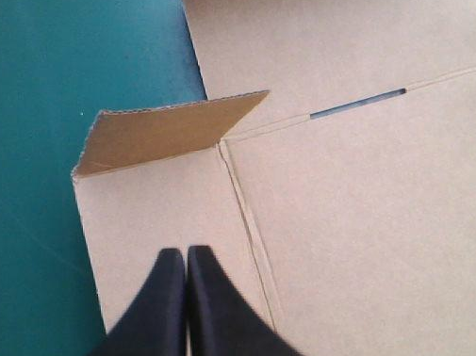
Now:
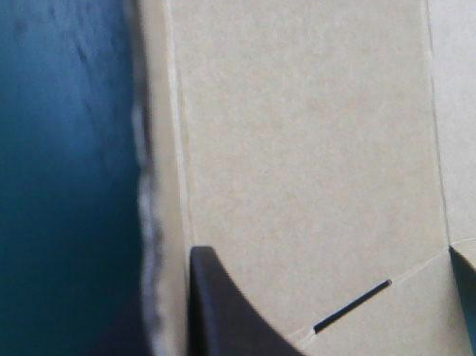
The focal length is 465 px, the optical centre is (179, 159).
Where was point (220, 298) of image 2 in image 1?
on the gripper
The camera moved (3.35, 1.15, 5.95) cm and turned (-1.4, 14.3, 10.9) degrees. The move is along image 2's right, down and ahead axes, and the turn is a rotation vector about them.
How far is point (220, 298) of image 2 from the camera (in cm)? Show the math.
Same point in image 1: it moves with the camera, so can't triangulate
Estimated depth ≈ 8.9 cm
